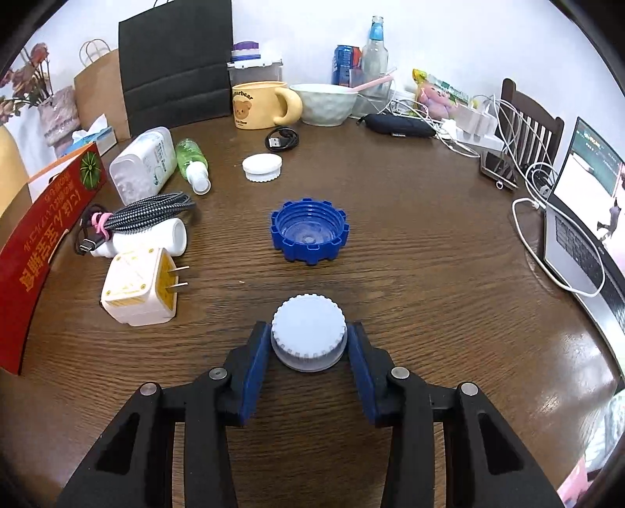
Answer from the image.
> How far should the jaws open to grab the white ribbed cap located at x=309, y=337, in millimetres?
36mm
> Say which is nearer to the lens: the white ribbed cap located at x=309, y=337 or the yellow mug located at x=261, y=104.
the white ribbed cap
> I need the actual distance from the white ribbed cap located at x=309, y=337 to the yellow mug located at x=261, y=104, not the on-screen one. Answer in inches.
14.0in
